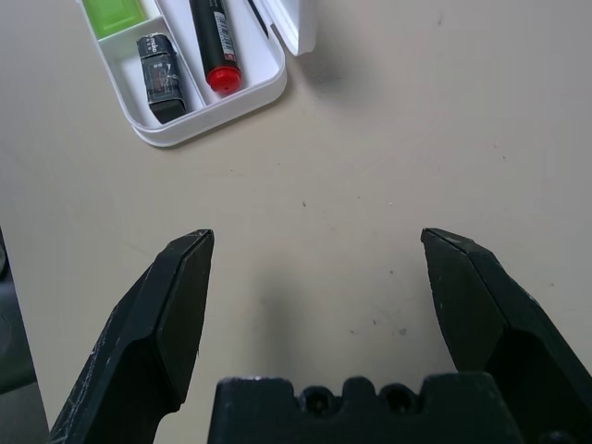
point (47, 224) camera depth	7 in
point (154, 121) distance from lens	7 in
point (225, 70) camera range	7 in
